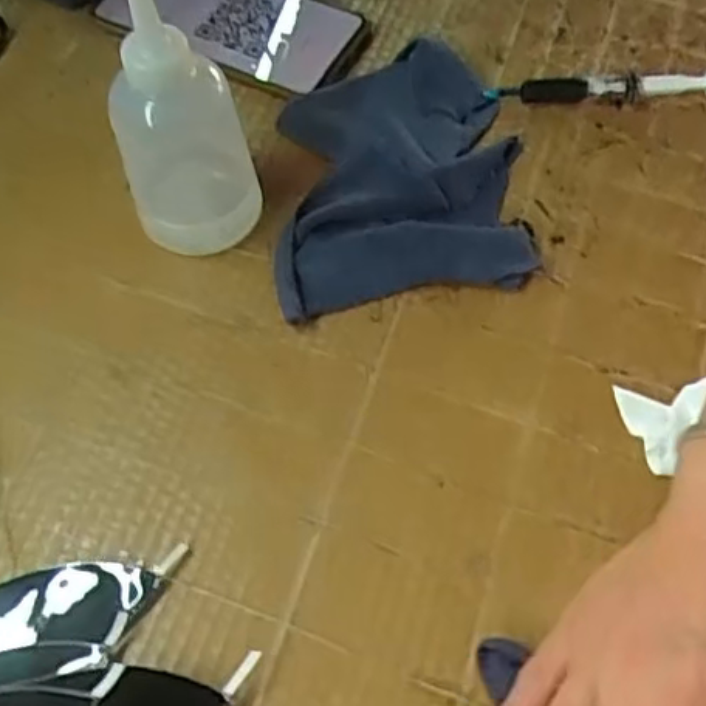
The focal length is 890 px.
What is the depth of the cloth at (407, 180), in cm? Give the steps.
Edges: (418, 38), (418, 287)
Physical size ≈ 13.2 cm
Apparent size = 287 - 38 = 249 px
Distance = focal length × physical size / apparent size = 890 × 13.2 / 249 = 47.2 cm
